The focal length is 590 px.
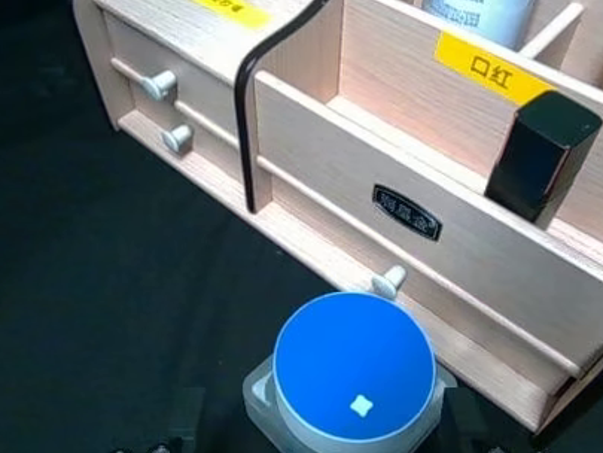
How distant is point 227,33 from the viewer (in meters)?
0.262

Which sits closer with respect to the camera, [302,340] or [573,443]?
[302,340]

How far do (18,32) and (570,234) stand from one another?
37.5cm

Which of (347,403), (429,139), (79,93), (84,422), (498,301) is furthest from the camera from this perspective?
(79,93)

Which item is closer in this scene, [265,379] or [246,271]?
[265,379]

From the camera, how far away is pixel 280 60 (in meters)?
0.239

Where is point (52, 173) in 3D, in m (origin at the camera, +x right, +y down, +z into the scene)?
(-0.137, -0.029, 0.320)

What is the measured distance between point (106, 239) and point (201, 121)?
7.6 centimetres

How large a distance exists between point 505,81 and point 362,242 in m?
0.088

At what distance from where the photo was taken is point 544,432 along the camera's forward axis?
21.6cm

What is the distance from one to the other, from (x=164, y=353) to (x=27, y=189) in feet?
0.424

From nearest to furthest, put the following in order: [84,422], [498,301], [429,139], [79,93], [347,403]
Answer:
[347,403] < [498,301] < [84,422] < [429,139] < [79,93]

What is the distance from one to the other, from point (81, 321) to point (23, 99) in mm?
170

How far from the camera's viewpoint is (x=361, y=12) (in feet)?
0.814

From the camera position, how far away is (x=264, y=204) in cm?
29.6

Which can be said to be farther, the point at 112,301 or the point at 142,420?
the point at 112,301

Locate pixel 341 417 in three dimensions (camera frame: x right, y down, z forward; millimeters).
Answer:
(12, 59, 182)

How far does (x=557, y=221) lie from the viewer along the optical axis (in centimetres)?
24.4

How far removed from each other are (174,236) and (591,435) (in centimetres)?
20.5

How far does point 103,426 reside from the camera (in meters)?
0.236

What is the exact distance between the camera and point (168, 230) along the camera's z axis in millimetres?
296

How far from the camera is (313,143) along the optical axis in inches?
9.14

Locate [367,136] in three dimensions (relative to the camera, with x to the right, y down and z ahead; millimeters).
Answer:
(23, -32, 211)
